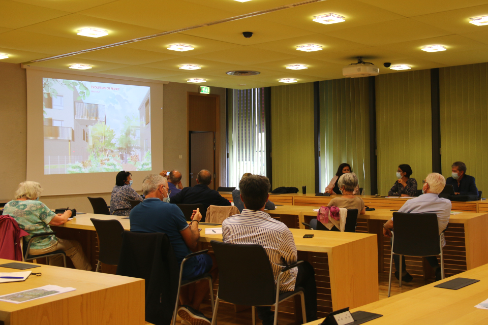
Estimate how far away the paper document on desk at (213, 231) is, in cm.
392.2
